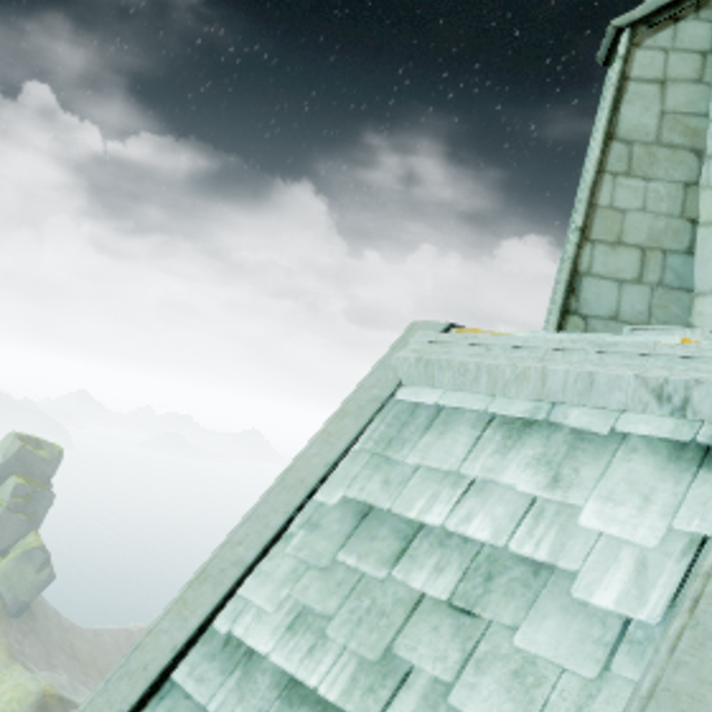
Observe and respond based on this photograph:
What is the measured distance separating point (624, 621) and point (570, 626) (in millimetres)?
313

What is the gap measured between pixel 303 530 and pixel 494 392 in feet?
6.54

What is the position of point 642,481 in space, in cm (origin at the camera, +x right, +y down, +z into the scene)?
(181, 74, 569)

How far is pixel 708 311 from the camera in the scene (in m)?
8.07

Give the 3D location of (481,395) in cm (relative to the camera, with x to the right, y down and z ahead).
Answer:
(103, 27, 728)

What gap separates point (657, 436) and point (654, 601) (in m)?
1.25

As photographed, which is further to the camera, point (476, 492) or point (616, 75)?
point (616, 75)

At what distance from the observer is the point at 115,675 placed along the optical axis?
6.93 metres

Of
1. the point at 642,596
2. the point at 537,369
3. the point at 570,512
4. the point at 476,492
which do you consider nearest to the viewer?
the point at 642,596

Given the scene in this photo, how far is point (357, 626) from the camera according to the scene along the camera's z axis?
6.07 m

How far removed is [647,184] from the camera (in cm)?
835

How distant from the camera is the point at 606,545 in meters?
5.47

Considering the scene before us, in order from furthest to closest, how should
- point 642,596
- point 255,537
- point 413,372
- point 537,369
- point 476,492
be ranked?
1. point 413,372
2. point 255,537
3. point 537,369
4. point 476,492
5. point 642,596

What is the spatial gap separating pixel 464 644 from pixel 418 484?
1573 millimetres

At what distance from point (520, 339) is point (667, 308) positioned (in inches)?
70.2

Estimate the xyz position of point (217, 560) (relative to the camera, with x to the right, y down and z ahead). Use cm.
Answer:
(-126, 173, 741)

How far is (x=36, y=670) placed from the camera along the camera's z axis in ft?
265

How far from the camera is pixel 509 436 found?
6705mm

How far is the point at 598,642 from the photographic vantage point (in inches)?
198

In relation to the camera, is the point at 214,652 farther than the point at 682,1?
No

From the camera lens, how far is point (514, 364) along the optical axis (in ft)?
23.2

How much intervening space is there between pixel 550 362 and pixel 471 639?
93.9 inches
